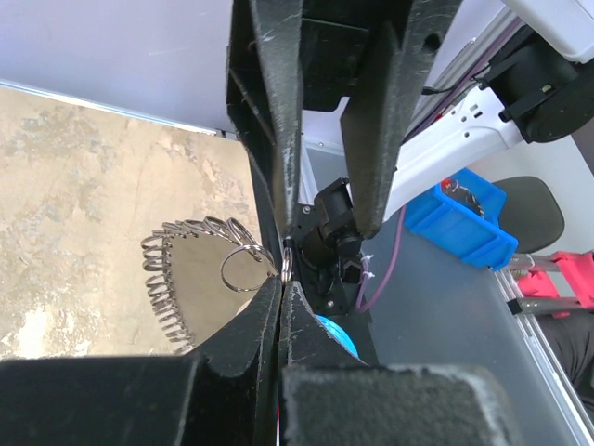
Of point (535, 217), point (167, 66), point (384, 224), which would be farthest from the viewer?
point (535, 217)

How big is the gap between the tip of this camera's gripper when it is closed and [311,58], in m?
0.105

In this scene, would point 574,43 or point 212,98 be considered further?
point 212,98

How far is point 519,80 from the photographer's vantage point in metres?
0.352

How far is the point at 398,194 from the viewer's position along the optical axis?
43.3cm

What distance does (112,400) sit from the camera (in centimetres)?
3.1

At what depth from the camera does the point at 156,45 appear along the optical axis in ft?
1.795

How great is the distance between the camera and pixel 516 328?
74.3cm

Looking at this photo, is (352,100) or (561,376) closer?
(352,100)

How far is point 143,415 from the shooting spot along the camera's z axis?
30 millimetres

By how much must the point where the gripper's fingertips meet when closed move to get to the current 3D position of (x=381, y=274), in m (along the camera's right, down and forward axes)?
(0.147, 0.061, 0.489)

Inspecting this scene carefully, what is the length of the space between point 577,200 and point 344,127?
5.435ft

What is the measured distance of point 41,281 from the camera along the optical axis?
0.385 meters

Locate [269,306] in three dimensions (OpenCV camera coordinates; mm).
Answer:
(-10, 24, 109)

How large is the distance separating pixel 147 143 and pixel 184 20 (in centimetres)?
18.9

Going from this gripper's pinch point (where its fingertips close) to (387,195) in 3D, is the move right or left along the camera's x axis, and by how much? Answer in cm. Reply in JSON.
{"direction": "right", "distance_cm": 4.3}

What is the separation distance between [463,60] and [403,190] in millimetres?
398

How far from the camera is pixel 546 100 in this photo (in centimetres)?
33.2

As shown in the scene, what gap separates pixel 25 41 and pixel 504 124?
63.0 cm

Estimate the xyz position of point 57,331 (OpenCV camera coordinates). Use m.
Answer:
(-0.252, 0.108, 0.367)

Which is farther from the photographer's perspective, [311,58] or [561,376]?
[561,376]

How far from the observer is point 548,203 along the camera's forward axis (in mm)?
1273

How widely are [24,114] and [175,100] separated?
0.732 feet

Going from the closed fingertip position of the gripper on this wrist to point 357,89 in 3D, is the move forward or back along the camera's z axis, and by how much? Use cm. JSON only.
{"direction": "forward", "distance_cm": 1.9}

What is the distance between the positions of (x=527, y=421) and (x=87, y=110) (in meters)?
0.872

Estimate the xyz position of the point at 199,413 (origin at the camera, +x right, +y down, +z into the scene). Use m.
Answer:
(-0.011, 0.020, 0.039)

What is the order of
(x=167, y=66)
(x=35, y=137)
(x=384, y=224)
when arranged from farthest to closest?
1. (x=384, y=224)
2. (x=167, y=66)
3. (x=35, y=137)
